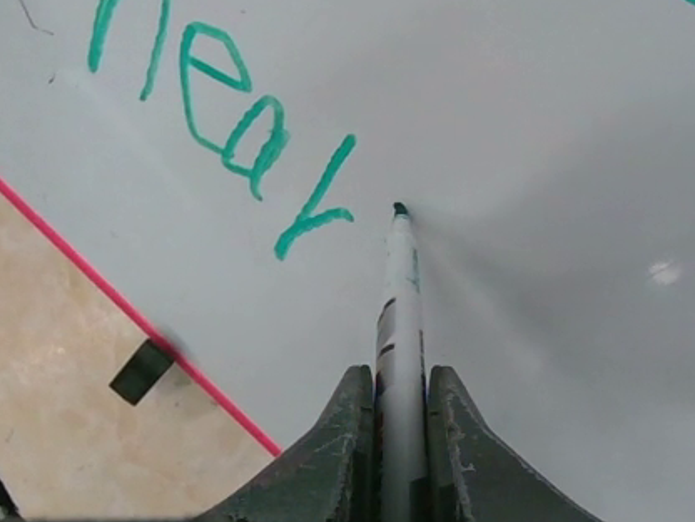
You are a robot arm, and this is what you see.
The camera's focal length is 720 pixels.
distance from the surface at (451,390) to the surface at (266,124)? Answer in centimeters.
=> 10.6 cm.
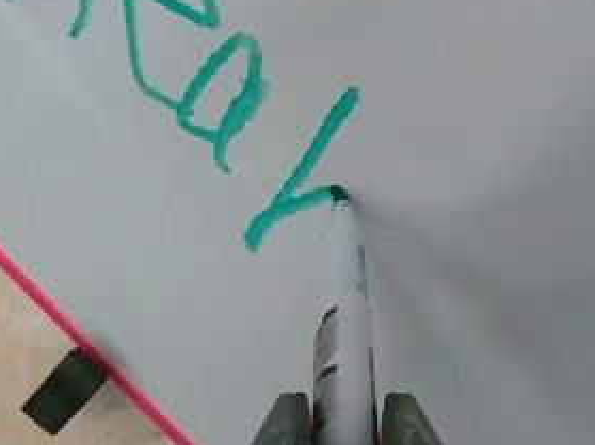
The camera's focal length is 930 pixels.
distance from the surface at (237,62) to the surface at (438,318)? Answer in centimeters.
=> 6.7 cm.
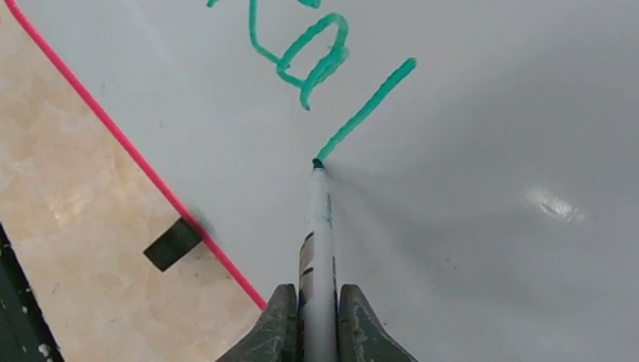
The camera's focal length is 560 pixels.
distance from the surface at (569,239) to the surface at (347,229)? Answer in centimeters.
=> 7.7 cm.
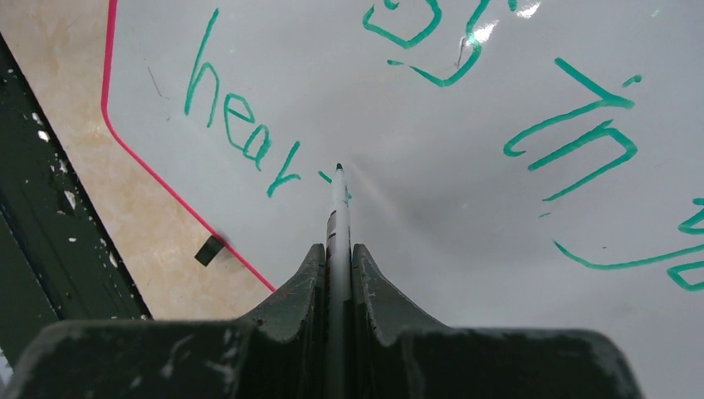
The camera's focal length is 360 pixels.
distance from the surface at (496,42) to the surface at (95,125)? Answer in centimeters.
=> 34.2 cm.
